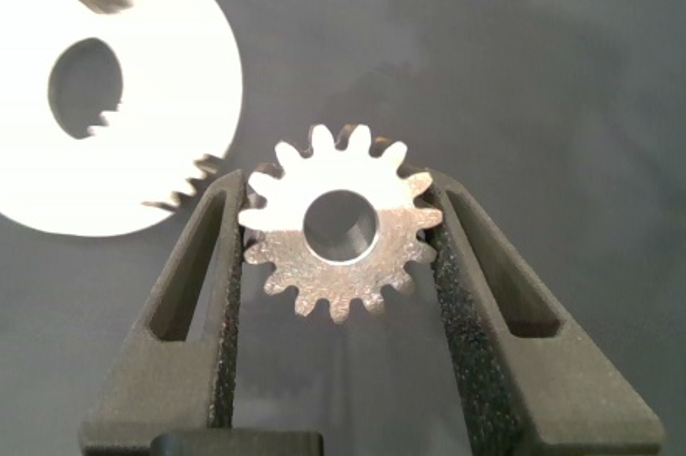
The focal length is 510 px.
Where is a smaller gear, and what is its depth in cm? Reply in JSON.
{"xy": [337, 276], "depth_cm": 10.5}
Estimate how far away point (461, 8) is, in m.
0.222
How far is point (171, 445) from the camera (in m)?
0.059
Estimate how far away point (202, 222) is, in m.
0.100
